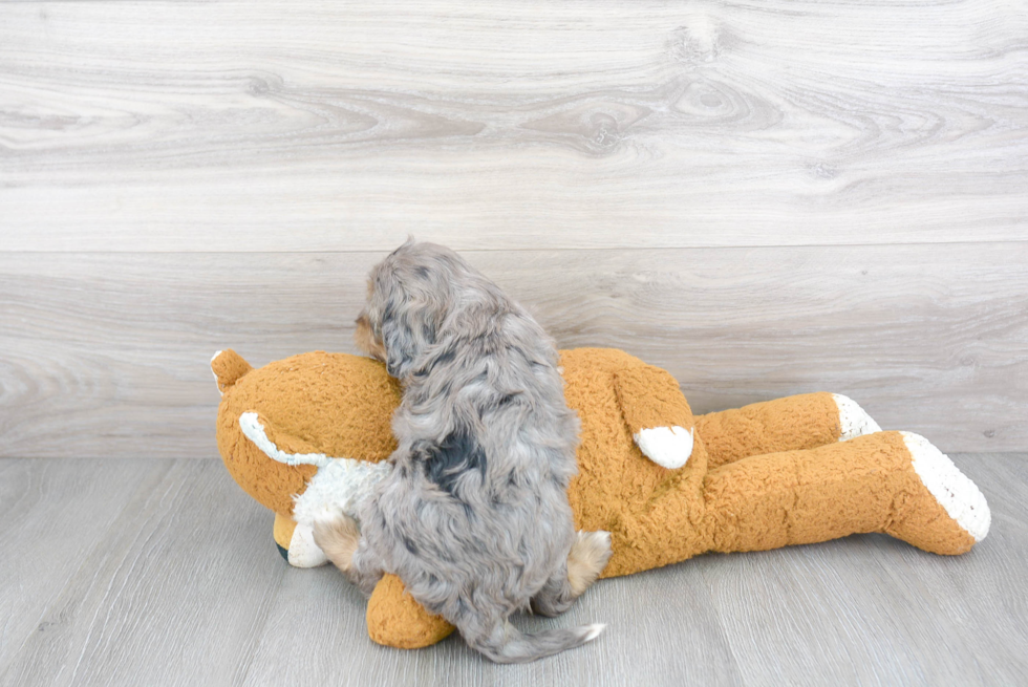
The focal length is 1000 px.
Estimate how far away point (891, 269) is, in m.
0.988
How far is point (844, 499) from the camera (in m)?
0.850
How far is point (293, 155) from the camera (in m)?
0.957
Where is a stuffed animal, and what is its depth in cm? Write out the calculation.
Location: (620, 469)
Edge pixels: (221, 443), (977, 490)
Span in the image = sqrt((977 - 221)^2 + (490 - 443)^2) = 757 px
Physical span ≈ 64.0 cm
Distance = focal length * physical span / span in the image = 1000 * 64.0 / 757 = 84.5 cm
